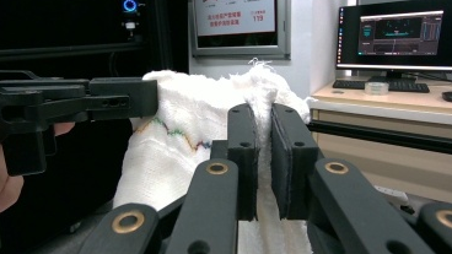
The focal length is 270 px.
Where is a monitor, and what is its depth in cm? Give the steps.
Pixel: (402, 37)
Edges: (404, 1), (410, 71)
Size in pixels = √((410 - 404)² + (71 - 1)²) = 70 px
Physical size ≈ 35.4 cm
Distance = focal length × physical size / size in pixels = 270 × 35.4 / 70 = 136.5 cm
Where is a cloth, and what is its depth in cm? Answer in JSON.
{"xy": [175, 135], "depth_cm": 16.8}
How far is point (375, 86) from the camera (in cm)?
123.5
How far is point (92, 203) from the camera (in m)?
1.561
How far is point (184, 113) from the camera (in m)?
0.169
